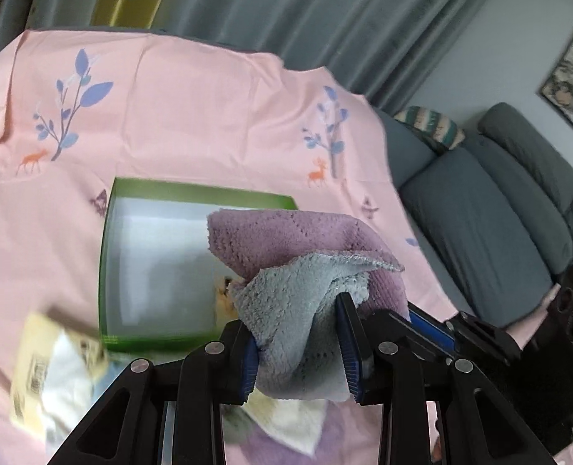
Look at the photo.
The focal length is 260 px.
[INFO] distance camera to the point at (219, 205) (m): 0.366
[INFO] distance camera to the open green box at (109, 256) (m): 0.249
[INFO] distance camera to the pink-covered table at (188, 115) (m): 0.427
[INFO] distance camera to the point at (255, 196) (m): 0.380
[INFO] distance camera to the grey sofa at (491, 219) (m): 0.680
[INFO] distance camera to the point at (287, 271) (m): 0.108
